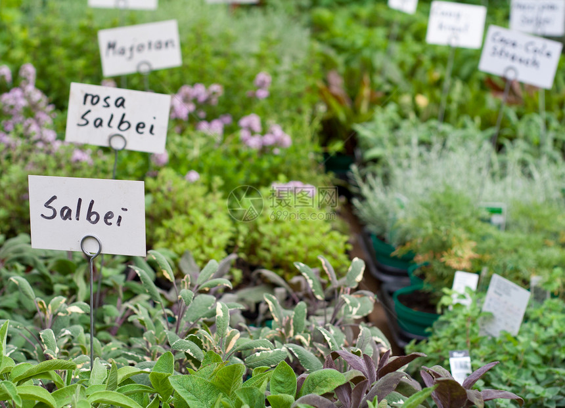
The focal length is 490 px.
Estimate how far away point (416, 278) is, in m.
1.997
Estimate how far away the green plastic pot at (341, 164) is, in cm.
305.5
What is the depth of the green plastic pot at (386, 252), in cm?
223.4
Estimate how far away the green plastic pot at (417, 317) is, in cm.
177.9
